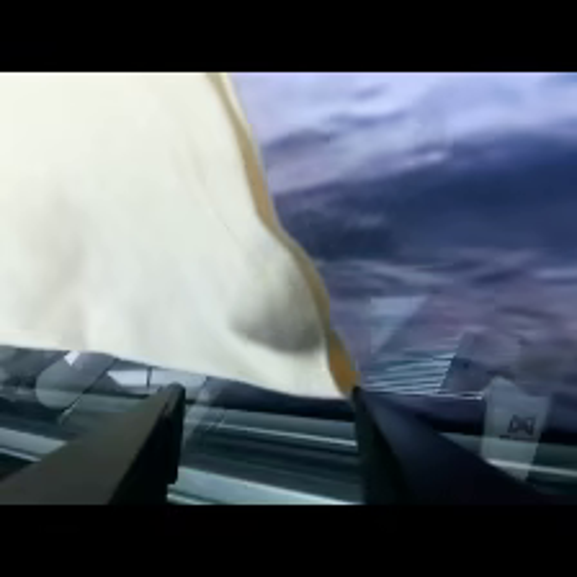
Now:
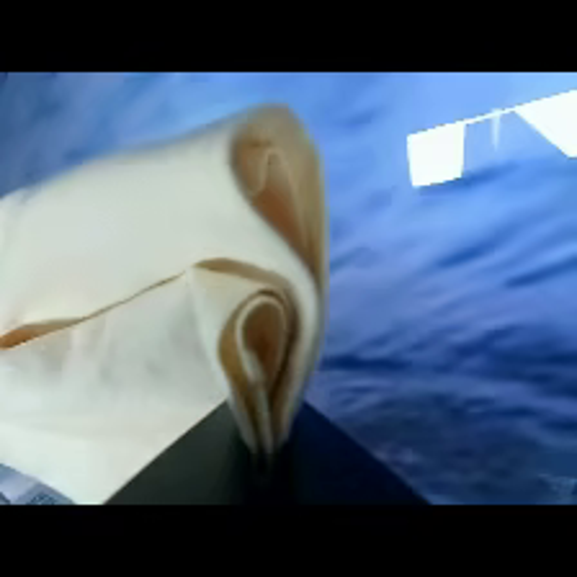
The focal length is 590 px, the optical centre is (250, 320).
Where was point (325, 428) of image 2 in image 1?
on the gripper
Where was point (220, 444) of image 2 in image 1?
on the gripper
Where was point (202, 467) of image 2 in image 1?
on the gripper
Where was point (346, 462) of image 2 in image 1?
on the gripper
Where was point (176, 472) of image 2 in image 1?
on the gripper
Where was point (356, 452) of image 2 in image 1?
on the gripper
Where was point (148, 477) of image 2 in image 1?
on the gripper
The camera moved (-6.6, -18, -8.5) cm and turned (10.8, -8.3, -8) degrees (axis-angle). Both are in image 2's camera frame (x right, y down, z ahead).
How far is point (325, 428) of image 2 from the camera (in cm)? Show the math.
Same point in image 1: it moves with the camera, so can't triangulate
Depth by eye ~ 13.1 cm
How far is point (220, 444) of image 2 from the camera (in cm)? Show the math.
Same point in image 1: it moves with the camera, so can't triangulate
Depth by eye ~ 12.2 cm
